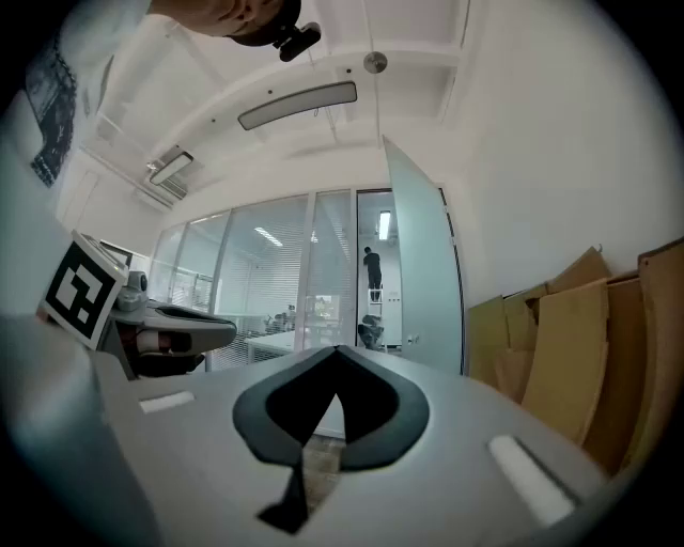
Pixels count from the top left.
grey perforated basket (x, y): Not found.
